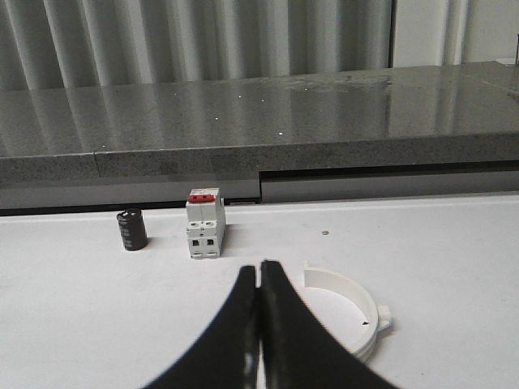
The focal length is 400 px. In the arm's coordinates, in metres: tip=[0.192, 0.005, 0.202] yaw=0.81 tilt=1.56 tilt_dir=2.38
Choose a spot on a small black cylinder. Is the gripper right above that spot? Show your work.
Small black cylinder: pixel (130, 220)
Going straight down, the gripper lands: below the image
Offset right in the image: about -0.166 m
Offset up in the image: about 0.341 m
Image right, in the arm's axes = (cos(yaw), sin(yaw)) = (cos(0.81), sin(0.81)) = (0.689, 0.724)
Image up, in the arm's axes = (-sin(yaw), cos(yaw)) = (-0.724, 0.689)
Move = offset right * image right + offset up * image up = -0.166 * (0.689, 0.724) + 0.341 * (-0.724, 0.689) = (-0.361, 0.115) m
Goal = tip + move = (0.192, 0.005) + (-0.361, 0.115) = (-0.169, 0.120) m
Distance to move = sqrt((-0.361)^2 + 0.115^2) = 0.379 m
Lined up (within 0.02 m)? 0.379 >= 0.02, so no
